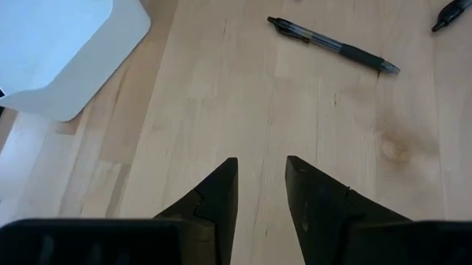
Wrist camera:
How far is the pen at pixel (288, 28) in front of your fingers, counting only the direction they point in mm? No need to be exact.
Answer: Along the tool axis, the pen at pixel (288, 28) sits beyond the tool tip by 195 mm.
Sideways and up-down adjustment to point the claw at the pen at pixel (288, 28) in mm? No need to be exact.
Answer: Aligning the claw with the pen at pixel (288, 28) in the gripper's frame takes 48 mm to the right and 61 mm up.
